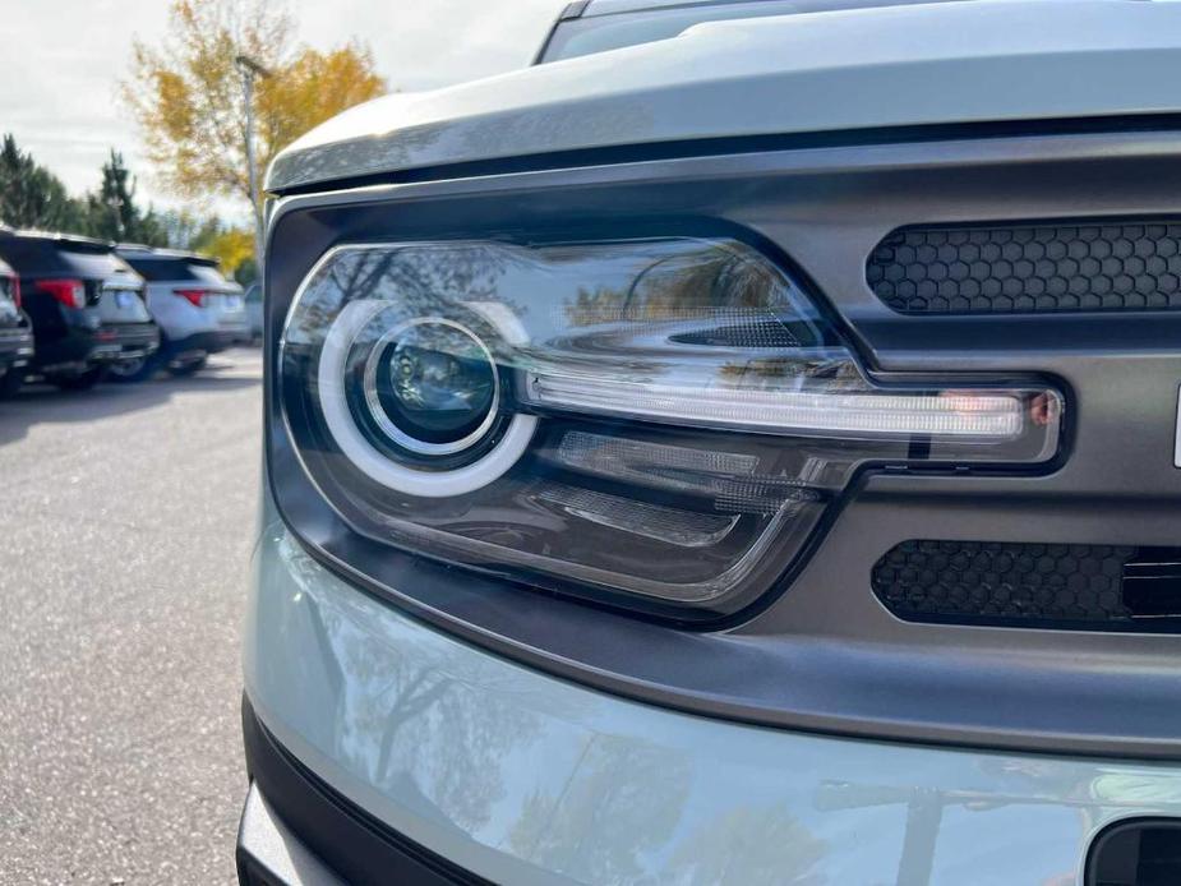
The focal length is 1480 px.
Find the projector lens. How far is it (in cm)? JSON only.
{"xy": [432, 387], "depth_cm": 92.9}
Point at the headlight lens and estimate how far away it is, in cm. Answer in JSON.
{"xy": [605, 411], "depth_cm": 86.0}
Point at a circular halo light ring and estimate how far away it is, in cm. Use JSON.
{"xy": [368, 450], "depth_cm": 94.8}
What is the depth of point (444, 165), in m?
0.894
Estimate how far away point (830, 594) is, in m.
0.830
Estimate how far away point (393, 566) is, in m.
0.929
